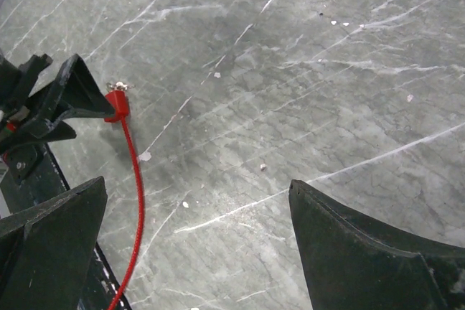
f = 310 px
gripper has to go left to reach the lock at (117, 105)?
yes

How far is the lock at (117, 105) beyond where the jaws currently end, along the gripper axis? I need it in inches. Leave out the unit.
8.0

